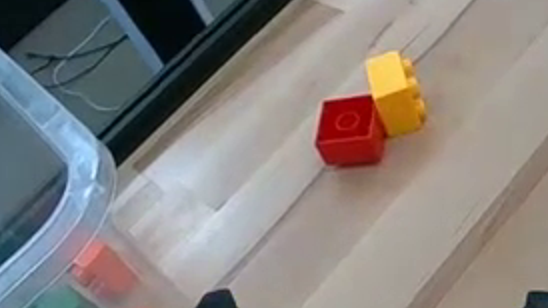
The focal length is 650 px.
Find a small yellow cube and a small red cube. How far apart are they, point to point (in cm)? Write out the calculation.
Small yellow cube: at (393, 95), depth ≈ 33.6 cm
Small red cube: at (351, 129), depth ≈ 34.5 cm
Difference across the image ≈ 2.7 cm
Depth difference = 34.5 − 33.6 = 0.9 cm
Distance = √(difference across the image² + depth difference²) = √(2.7² + 0.9²) = 2.8 cm
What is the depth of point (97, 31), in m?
2.277
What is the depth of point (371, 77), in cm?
34.7
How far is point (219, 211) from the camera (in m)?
0.375
